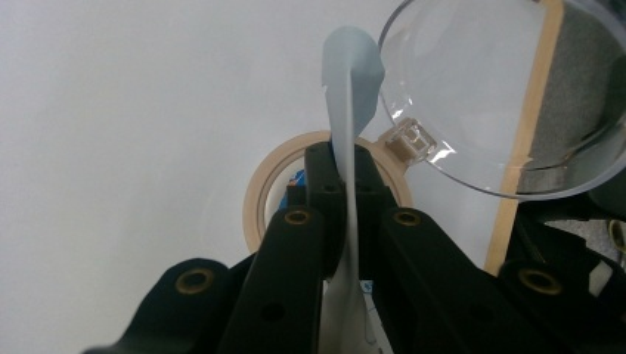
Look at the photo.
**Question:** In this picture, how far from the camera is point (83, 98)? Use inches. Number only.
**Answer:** 9.1

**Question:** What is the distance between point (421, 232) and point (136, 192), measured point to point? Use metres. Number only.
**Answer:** 0.217

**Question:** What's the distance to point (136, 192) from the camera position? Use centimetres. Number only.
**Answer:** 22.9

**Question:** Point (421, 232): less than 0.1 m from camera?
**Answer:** Yep.

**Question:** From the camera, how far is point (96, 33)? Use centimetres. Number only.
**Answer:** 23.8

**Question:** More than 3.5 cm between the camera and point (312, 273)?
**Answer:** Yep.

